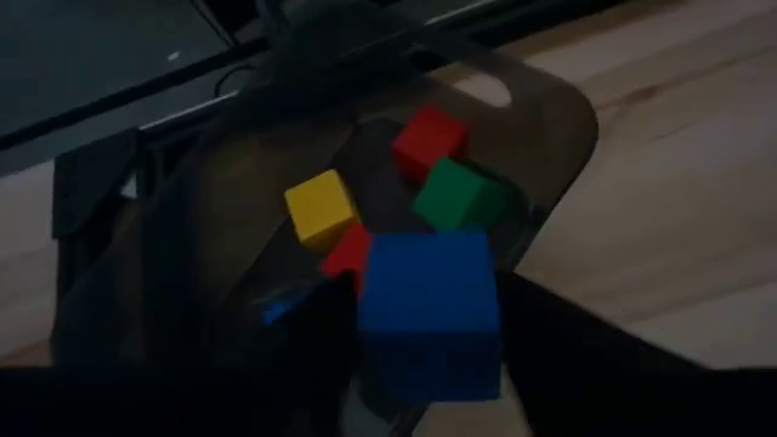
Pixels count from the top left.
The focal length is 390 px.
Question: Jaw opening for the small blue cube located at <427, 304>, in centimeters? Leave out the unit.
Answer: 3.0

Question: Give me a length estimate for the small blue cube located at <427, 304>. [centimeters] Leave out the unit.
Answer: 4.2

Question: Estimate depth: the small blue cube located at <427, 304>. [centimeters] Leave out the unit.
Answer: 8.6

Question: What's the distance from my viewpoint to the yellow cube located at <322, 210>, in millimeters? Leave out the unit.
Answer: 195

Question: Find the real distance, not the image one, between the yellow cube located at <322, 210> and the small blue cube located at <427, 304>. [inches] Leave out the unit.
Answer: 4.7

